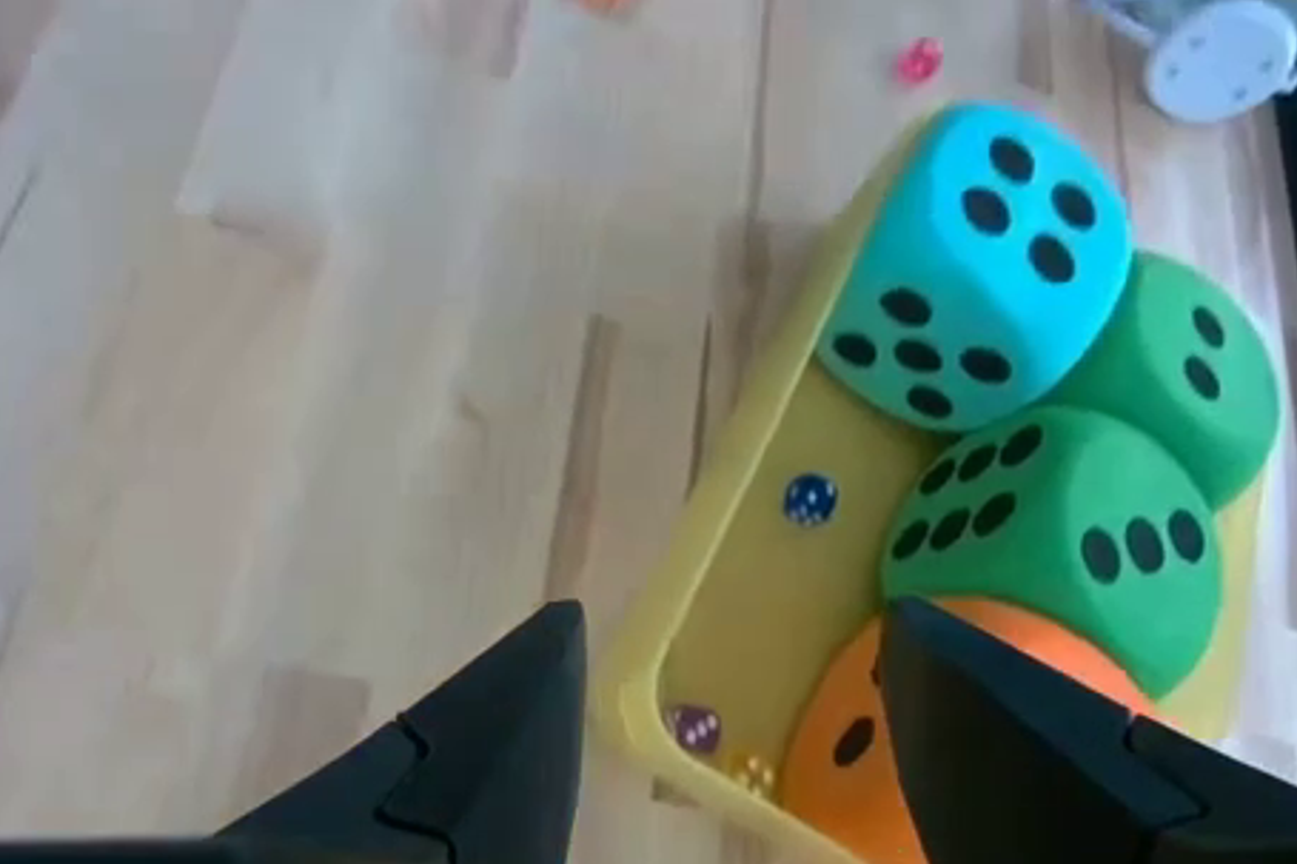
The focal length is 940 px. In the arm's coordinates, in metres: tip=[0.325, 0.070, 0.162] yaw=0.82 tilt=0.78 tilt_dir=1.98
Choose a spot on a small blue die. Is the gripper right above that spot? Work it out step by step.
Small blue die: at (813, 494)
Where the gripper would land: (474, 761)
Error right in the picture: about 0.113 m
Error up in the picture: about 0.094 m
Picture right, in the arm's axes = (cos(yaw), sin(yaw)) = (cos(0.82), sin(0.82)) = (0.682, 0.731)
Picture up, in the arm's axes = (-sin(yaw), cos(yaw)) = (-0.731, 0.682)
Move = error right * picture right + error up * picture up = 0.113 * (0.682, 0.731) + 0.094 * (-0.731, 0.682) = (0.008, 0.147) m
Target = tip + move = (0.325, 0.070) + (0.008, 0.147) = (0.333, 0.217) m
Distance to move = sqrt(0.008^2 + 0.147^2) = 0.147 m
Lined up (within 0.02 m)? 0.147 >= 0.02, so no
